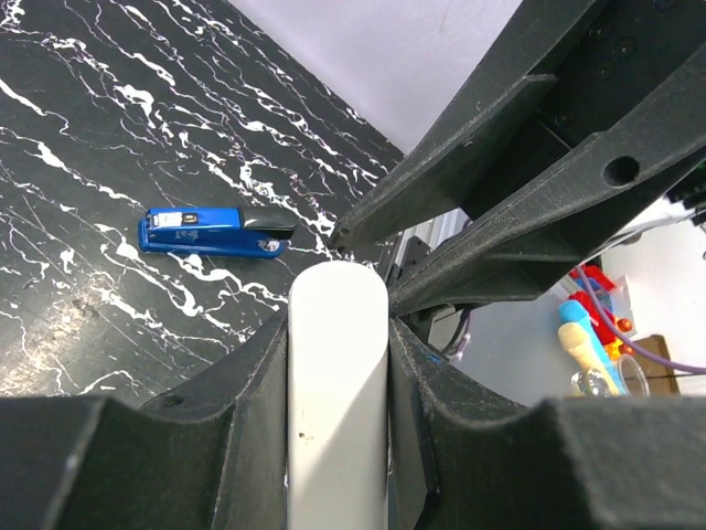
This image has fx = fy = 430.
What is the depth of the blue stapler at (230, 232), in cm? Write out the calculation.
True size ~ 14.8 cm
Edges: (138, 232), (292, 232)
Apparent size = 292 - 138 = 154 px
Distance = focal length * true size / apparent size = 430 * 14.8 / 154 = 41.3 cm
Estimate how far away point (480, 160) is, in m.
0.165
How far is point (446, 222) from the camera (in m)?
0.708
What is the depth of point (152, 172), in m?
0.445
